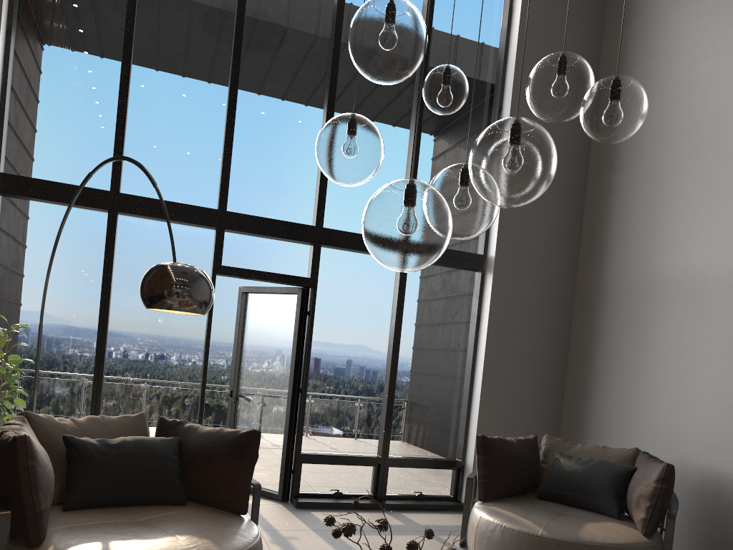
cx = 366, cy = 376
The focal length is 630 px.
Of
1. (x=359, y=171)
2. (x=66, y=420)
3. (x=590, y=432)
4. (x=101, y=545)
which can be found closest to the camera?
(x=359, y=171)

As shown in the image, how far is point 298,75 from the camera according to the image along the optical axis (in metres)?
5.59

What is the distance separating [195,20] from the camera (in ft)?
17.3

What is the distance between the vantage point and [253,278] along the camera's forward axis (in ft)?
17.9

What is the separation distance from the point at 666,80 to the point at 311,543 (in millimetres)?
4902

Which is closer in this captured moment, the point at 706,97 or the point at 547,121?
the point at 547,121

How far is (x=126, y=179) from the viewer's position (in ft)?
17.0

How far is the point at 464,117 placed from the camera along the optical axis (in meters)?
6.14

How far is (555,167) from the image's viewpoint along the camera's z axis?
1674mm

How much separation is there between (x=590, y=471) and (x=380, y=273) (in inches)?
103

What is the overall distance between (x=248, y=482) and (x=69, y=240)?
278 cm

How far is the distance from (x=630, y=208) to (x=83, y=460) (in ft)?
16.3

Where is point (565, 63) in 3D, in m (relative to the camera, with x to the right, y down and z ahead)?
(0.63, -1.00, 1.99)

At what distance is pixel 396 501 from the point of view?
596 centimetres

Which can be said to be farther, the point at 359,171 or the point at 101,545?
the point at 101,545

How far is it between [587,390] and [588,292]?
0.97 m

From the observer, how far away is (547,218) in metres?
6.20

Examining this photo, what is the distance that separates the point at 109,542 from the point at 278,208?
3.55 m

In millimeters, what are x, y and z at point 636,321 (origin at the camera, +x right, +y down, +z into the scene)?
(2374, -492, 5518)

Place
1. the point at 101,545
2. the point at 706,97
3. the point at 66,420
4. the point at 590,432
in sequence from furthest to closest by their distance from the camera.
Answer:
the point at 590,432
the point at 706,97
the point at 66,420
the point at 101,545

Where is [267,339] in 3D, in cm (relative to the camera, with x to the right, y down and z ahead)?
(-95, -35, 597)

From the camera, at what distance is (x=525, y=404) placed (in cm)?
624

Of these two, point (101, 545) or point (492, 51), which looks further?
point (492, 51)
